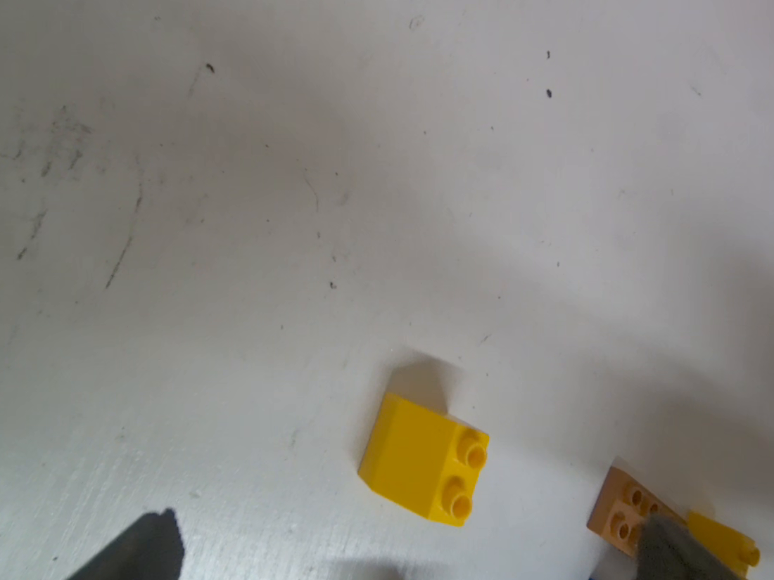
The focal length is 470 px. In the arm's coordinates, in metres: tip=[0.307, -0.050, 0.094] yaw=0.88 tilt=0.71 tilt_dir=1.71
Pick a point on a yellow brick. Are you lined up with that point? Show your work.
Yellow brick: at (411, 460)
Going straight down, the gripper lands at: (292, 433)
Gap right in the image ≈ 0.036 m
Gap up in the image ≈ -0.008 m
Image right, in the arm's axes = (cos(yaw), sin(yaw)) = (cos(0.88), sin(0.88)) = (0.637, 0.771)
Image up, in the arm's axes = (-sin(yaw), cos(yaw)) = (-0.771, 0.637)
Move = gap right × image right + gap up × image up = 0.036 × (0.637, 0.771) + (-0.008) × (-0.771, 0.637) = (0.029, 0.023) m
Goal = tip + move = (0.307, -0.050) + (0.029, 0.023) = (0.336, -0.027) m
Distance to move = √(0.029² + 0.023²) = 0.037 m
Lined up (within 0.02 m)? 0.037 ≥ 0.02, so no
